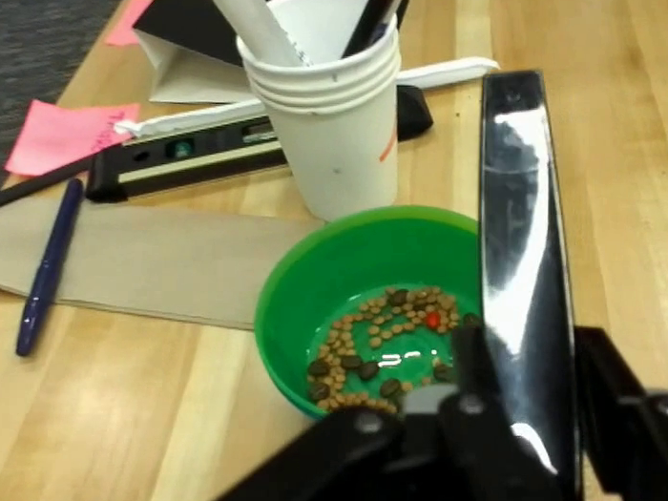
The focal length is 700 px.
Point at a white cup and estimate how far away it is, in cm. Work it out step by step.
Pixel: (327, 99)
Endpoints: (270, 120), (395, 81)
Apparent size = √((395 - 270)² + (120 - 81)²) = 131 px
Actual size ≈ 6.6 cm
Depth = focal length × actual size / apparent size = 700 × 6.6 / 131 = 35.3 cm
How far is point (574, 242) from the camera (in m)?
0.39
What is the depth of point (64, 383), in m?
0.36
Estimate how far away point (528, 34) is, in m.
0.53
